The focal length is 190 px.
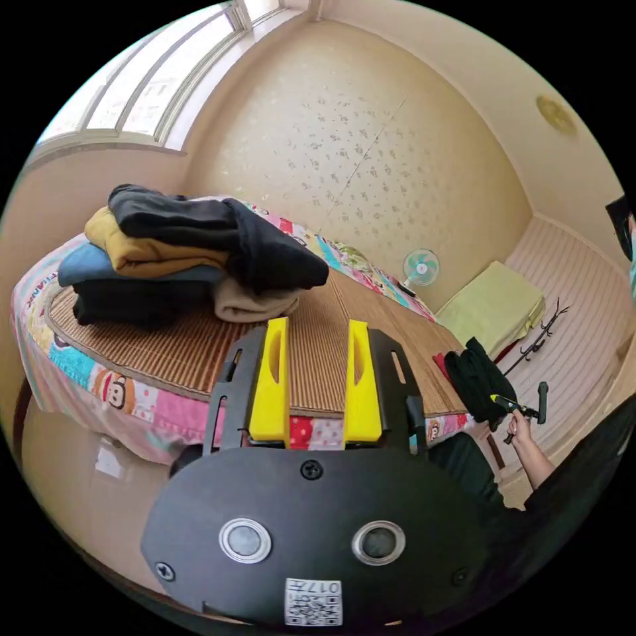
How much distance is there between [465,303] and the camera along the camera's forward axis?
2417 millimetres

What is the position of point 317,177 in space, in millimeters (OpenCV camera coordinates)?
(-33, -1469, 1538)

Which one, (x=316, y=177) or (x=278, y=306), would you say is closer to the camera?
(x=278, y=306)

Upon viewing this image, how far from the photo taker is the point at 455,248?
83.05 inches

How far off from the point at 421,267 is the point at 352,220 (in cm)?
94.9

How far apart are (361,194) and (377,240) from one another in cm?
56.6

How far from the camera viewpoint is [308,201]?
1.675m

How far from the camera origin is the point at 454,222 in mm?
1888

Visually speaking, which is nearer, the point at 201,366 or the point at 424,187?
the point at 201,366

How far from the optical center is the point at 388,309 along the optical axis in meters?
1.200

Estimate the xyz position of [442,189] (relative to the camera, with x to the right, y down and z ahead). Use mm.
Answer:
(1489, -1630, 1627)

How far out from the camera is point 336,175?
1541 mm

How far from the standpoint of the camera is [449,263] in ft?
7.370

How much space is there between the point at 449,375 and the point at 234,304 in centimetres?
102.2

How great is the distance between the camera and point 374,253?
209.1cm

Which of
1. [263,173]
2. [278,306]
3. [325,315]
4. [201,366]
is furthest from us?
[263,173]

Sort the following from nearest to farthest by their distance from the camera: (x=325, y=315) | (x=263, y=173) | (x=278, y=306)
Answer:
(x=278, y=306) → (x=325, y=315) → (x=263, y=173)

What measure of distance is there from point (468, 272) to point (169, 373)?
3461 mm

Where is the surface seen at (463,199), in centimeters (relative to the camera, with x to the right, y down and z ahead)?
(187.1, -162.2, 168.1)

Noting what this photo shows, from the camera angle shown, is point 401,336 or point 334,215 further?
point 334,215

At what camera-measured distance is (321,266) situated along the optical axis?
46.6 cm

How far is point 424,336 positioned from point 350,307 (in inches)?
26.81

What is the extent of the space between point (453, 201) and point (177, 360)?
9.581 ft
